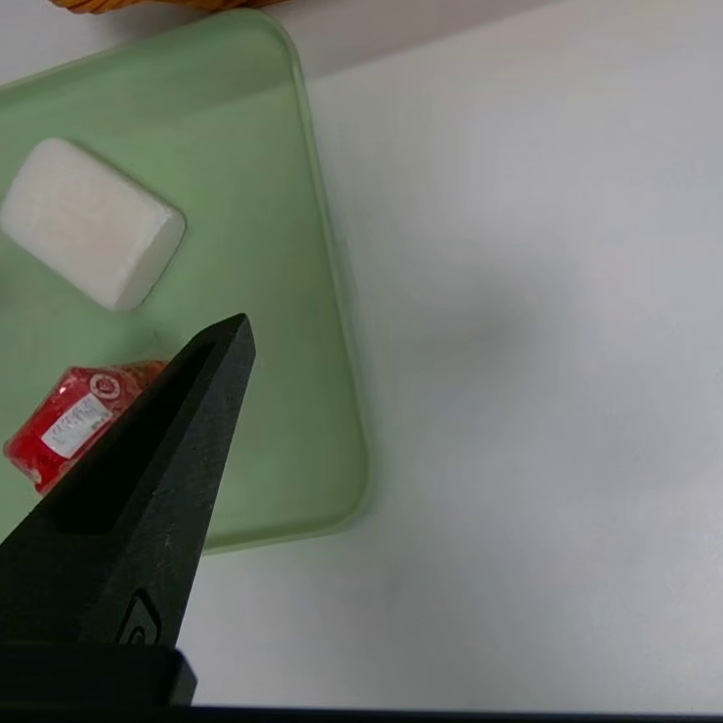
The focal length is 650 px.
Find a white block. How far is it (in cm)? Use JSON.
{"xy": [87, 222], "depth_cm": 32.4}
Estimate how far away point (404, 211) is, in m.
0.323
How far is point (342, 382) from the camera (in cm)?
32.4
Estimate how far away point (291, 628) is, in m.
0.325
